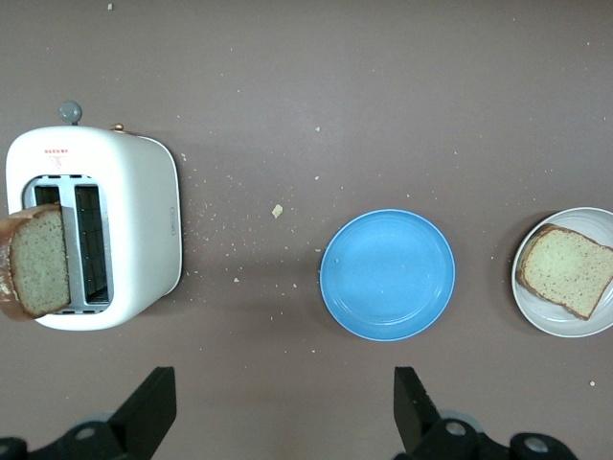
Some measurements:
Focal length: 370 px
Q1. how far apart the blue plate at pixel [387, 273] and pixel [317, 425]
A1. ~275 mm

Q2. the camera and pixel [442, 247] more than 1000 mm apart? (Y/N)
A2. N

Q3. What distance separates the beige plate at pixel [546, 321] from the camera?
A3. ~567 mm

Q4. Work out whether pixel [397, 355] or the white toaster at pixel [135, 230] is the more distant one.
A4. Pixel [397, 355]

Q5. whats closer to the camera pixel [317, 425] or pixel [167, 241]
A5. Pixel [167, 241]

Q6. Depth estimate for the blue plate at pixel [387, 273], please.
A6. ~560 mm

